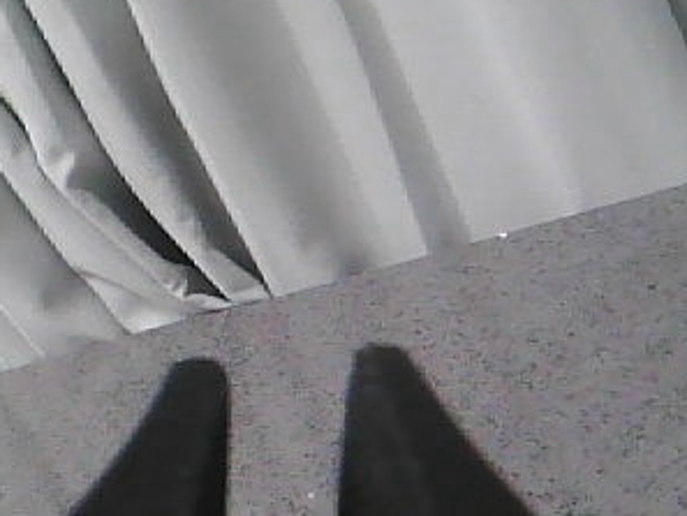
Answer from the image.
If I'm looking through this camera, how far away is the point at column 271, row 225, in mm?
around 702 millimetres

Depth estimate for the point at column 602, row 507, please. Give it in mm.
around 480 millimetres

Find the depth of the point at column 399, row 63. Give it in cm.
around 65.2 centimetres

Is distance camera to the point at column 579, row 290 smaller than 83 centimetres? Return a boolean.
true

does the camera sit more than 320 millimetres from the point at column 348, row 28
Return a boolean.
true

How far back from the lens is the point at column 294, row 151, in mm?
around 689 millimetres

